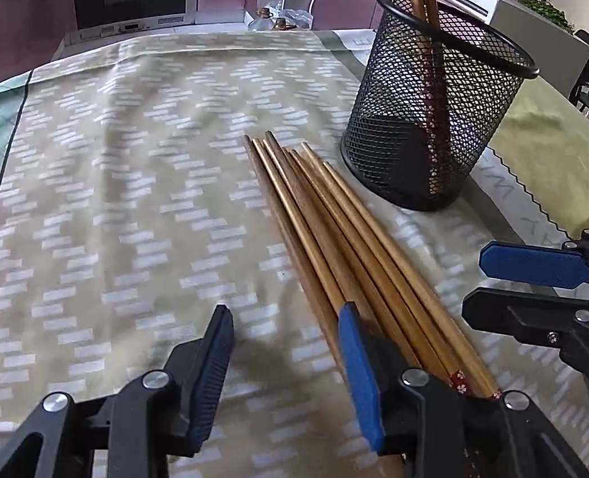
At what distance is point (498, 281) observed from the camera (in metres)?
0.163

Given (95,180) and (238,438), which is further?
(95,180)

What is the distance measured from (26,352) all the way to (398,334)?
0.497ft

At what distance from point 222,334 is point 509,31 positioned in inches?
32.76

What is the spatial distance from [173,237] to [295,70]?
0.181m

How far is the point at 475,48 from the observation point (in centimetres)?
10.8

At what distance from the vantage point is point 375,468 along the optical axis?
105 mm

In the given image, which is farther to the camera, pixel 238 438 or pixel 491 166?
pixel 491 166

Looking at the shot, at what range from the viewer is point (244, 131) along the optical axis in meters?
0.201

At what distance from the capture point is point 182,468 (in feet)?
0.308

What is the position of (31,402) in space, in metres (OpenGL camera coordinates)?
(-0.098, -0.063, -0.092)

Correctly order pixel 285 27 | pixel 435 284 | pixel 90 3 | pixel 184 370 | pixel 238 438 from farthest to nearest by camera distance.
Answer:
pixel 90 3, pixel 285 27, pixel 435 284, pixel 238 438, pixel 184 370

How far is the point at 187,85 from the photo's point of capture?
0.223m

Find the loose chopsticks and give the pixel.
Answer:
[340, 244]

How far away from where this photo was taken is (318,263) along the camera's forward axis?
148 millimetres

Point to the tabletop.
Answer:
(103,198)

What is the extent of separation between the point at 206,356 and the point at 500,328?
0.355 ft

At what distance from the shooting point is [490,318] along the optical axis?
0.119 meters

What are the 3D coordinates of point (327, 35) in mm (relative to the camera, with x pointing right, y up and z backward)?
(35, 207, -311)
